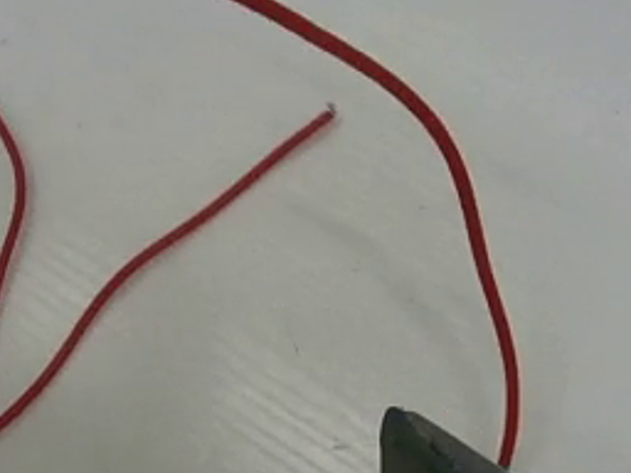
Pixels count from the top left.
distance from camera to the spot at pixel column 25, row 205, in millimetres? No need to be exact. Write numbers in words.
two hundred ninety-two millimetres
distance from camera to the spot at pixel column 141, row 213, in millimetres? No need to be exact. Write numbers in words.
two hundred eighty-seven millimetres
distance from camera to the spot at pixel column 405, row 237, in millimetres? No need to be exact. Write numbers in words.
two hundred seventy-six millimetres
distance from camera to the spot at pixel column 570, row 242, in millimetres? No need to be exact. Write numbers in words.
two hundred seventy-one millimetres
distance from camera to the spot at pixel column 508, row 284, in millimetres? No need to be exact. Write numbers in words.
two hundred sixty-eight millimetres
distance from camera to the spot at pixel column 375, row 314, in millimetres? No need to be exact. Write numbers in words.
two hundred sixty-eight millimetres
